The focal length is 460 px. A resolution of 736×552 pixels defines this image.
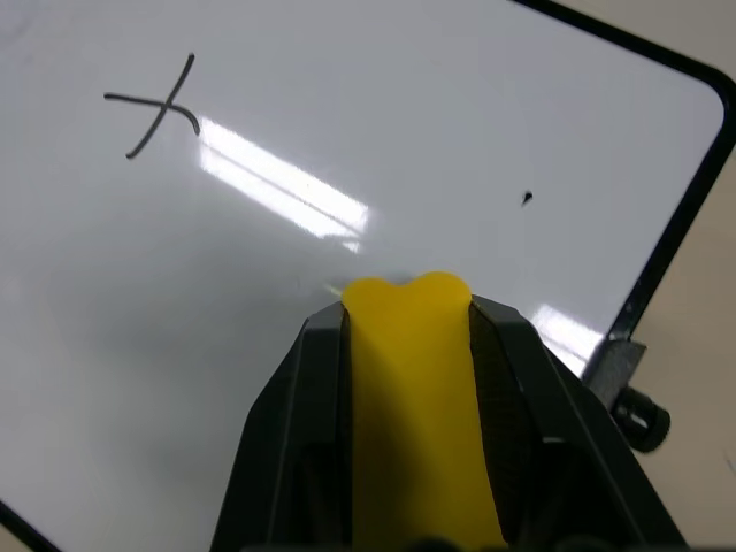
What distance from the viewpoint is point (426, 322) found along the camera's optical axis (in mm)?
94

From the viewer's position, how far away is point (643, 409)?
100 mm

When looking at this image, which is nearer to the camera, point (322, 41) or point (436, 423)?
point (436, 423)

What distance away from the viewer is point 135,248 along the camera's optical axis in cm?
13.4

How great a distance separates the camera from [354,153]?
13.2cm

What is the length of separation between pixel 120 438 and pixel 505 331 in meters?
0.109

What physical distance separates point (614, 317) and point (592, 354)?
11mm

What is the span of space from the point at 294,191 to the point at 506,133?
63 mm

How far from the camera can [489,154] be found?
129mm

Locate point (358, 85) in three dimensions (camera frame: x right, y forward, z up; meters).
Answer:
(-0.001, 0.135, 0.057)

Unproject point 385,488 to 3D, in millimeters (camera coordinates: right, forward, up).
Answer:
(4, 84, -40)

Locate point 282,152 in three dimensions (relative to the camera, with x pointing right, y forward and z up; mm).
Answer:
(-24, 134, 37)

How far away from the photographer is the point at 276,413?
6.7 cm

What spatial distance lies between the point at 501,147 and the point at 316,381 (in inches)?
3.62

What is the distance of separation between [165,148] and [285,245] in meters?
0.049

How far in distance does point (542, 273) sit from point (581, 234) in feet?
0.047

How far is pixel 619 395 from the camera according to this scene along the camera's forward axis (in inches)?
3.98

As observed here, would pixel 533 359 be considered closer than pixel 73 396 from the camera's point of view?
Yes

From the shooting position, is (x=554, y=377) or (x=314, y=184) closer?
(x=554, y=377)

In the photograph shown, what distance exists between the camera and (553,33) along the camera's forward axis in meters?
0.128

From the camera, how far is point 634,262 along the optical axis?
114mm
